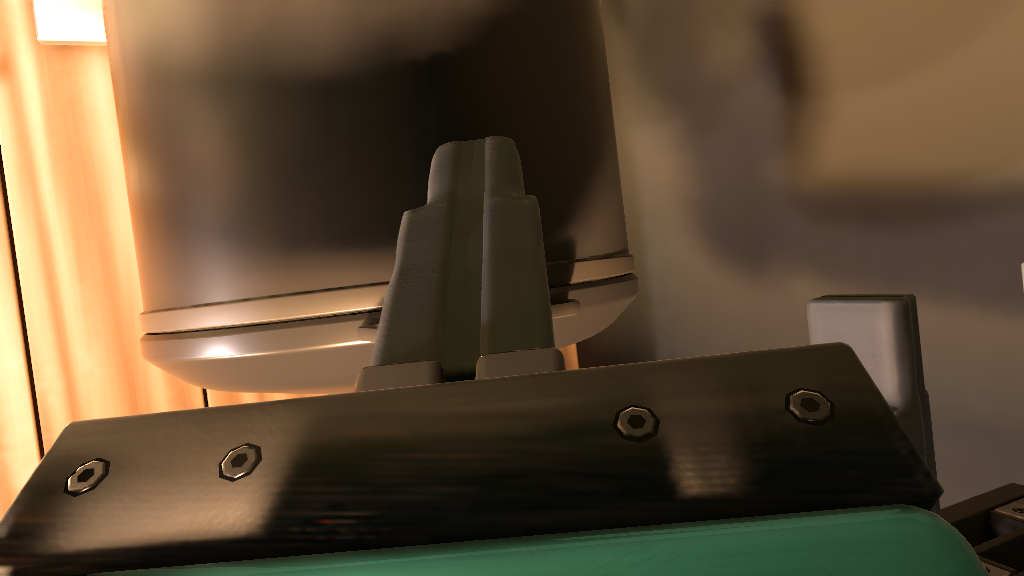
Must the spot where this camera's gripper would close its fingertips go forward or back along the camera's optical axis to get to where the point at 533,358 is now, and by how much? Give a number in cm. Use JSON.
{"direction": "back", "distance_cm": 6.9}

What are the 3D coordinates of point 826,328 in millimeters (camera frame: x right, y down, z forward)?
(92, 12, 173)

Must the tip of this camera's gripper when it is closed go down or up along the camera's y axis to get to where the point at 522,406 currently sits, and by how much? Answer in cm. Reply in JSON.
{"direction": "down", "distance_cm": 3.9}

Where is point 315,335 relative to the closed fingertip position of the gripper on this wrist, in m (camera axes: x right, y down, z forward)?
(-0.059, 0.042, 0.048)

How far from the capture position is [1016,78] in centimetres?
40.3

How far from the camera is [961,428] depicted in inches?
18.30

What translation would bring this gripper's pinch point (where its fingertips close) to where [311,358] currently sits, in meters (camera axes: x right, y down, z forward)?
(-0.062, 0.050, 0.053)

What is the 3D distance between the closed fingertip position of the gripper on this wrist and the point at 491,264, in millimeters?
54

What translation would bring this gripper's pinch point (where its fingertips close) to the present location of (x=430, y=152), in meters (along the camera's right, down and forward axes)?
(-0.021, -0.022, 0.055)

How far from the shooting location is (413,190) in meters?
0.204

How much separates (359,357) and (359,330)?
0.013m

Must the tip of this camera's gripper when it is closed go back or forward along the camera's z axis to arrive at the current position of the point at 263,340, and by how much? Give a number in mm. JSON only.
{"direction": "forward", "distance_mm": 51}

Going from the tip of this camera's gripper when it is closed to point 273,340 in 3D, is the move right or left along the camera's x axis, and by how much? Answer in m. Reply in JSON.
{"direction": "left", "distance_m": 0.074}

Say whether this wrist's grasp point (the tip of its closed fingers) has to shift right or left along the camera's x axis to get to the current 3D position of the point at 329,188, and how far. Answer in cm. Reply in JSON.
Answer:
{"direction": "left", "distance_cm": 5.5}

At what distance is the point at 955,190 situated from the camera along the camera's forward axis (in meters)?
0.448

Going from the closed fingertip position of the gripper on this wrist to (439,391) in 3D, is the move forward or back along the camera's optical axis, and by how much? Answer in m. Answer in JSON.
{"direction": "back", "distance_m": 0.082}

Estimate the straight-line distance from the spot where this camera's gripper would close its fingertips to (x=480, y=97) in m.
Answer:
0.076

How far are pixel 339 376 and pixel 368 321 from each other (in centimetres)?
2.8

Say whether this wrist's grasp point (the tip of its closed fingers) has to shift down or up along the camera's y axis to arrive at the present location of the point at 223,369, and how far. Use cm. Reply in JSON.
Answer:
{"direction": "down", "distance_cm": 5.5}

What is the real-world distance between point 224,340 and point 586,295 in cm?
13.5
